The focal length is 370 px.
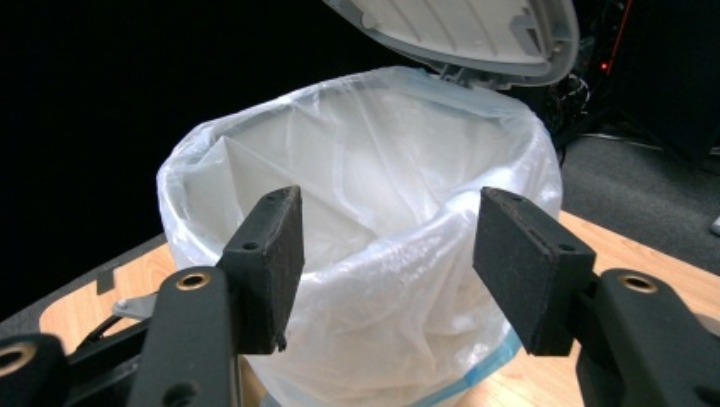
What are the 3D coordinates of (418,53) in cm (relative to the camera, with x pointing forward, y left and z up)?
(26.9, -4.3, 11.0)

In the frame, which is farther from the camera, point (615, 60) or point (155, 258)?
point (615, 60)

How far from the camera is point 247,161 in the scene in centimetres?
26.9

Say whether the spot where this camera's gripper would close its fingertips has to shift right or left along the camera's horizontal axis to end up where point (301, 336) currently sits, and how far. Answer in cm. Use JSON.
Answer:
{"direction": "left", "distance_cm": 3.1}

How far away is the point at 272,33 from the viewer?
4.004 feet

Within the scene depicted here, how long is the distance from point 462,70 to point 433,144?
0.061m

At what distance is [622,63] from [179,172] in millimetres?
1922

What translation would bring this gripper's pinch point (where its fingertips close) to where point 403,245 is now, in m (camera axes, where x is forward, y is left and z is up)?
(0.028, -0.008, -0.009)

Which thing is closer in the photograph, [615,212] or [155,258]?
[155,258]

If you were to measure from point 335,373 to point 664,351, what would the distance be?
0.417 feet

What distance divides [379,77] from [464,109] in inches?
3.49

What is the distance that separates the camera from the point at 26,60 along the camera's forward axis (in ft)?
3.132

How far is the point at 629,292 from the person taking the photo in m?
0.064

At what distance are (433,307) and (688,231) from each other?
4.915 feet

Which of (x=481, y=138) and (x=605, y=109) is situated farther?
(x=605, y=109)

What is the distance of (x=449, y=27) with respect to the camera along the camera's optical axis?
22.4 centimetres

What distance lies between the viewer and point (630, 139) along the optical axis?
1661mm

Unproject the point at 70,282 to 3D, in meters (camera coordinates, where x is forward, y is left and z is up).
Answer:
(1.340, 1.057, -0.291)

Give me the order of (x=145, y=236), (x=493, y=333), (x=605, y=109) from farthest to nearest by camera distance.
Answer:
(x=605, y=109)
(x=145, y=236)
(x=493, y=333)

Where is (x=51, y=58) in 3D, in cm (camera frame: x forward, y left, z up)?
(97.7, 82.0, 38.6)

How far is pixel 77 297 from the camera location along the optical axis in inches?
19.25

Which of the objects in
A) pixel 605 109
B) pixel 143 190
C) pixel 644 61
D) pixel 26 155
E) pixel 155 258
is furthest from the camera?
pixel 605 109

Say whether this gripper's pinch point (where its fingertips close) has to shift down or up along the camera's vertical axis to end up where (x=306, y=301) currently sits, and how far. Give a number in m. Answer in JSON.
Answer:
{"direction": "down", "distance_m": 0.029}

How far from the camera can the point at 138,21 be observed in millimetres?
1020

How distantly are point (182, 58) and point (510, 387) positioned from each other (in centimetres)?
121.1

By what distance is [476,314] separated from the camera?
0.186m

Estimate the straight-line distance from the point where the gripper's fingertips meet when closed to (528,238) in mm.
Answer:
43
